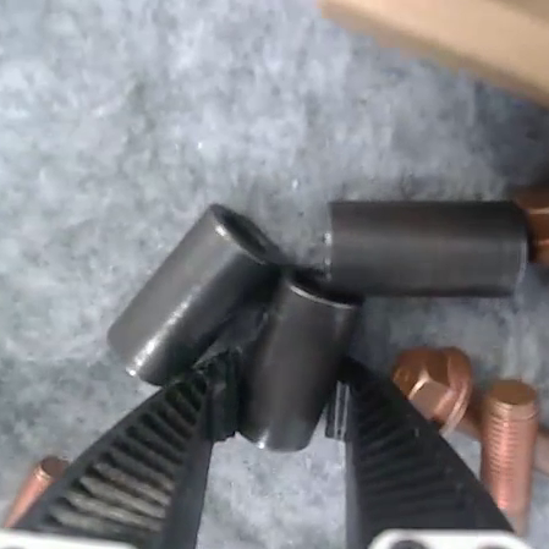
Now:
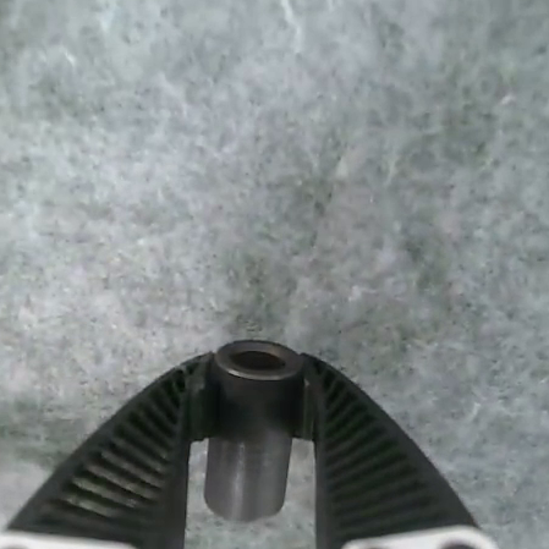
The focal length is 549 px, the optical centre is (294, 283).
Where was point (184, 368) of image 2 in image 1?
on the gripper
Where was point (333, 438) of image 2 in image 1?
on the gripper
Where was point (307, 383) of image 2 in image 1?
on the gripper
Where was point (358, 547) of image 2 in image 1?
on the gripper
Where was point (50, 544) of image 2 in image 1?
on the gripper
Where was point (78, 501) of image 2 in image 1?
on the gripper
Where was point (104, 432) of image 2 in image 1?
on the gripper
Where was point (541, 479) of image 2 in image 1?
out of view
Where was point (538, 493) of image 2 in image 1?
out of view
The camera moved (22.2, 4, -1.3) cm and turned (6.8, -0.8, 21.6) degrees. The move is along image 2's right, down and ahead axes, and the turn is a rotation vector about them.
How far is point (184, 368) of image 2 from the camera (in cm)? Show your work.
In image 1: it moves with the camera, so can't triangulate
Depth by eye ≈ 11.8 cm
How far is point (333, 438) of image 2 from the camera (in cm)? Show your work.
In image 1: it moves with the camera, so can't triangulate
Depth by eye ≈ 10.0 cm
